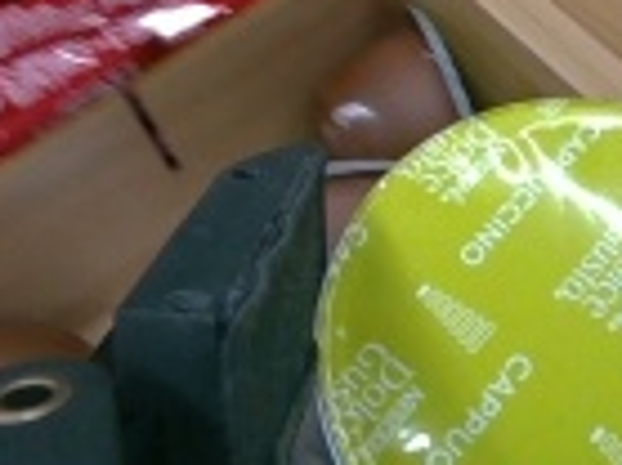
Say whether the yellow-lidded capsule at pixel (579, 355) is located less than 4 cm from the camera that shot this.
no
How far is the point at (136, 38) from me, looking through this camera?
22.0 cm
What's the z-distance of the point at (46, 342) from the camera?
23.1 cm
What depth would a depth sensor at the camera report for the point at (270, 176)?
8.9 cm
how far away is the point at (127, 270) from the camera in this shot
24.7 cm
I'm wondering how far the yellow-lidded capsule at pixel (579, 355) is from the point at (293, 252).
2.5 cm
